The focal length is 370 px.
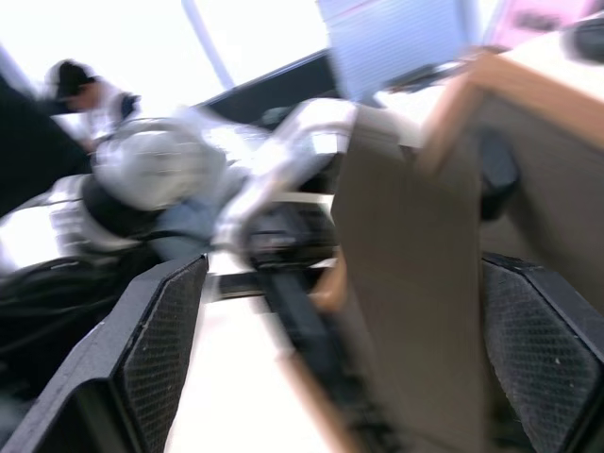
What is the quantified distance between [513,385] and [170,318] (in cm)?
7.3

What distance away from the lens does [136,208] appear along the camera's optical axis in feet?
0.860

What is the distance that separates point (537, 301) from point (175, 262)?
0.078 metres

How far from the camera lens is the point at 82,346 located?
0.063m

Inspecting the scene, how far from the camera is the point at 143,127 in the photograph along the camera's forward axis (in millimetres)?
237

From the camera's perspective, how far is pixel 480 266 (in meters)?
0.090

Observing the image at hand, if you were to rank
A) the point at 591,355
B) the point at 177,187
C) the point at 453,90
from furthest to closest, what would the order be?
the point at 177,187 > the point at 453,90 > the point at 591,355

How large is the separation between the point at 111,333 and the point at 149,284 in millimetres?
13

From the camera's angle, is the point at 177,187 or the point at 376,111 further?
the point at 177,187

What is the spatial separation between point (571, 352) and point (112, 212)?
0.277 metres

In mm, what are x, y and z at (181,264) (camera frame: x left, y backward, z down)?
(26, -85, 9)

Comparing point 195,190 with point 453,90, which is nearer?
point 453,90

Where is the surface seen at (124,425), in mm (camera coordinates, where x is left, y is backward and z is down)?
(29, -61, 33)

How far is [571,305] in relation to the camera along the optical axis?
0.068 m

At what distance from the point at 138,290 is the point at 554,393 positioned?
81mm

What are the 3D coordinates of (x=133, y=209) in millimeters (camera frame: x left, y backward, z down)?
(118, -267, -11)

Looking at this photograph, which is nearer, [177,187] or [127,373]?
[127,373]

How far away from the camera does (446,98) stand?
0.105 m

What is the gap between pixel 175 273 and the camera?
0.079 metres

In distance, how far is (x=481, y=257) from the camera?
0.090 meters

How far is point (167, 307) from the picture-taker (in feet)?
0.236

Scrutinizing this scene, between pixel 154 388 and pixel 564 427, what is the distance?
0.073m

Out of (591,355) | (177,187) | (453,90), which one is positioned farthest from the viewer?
(177,187)
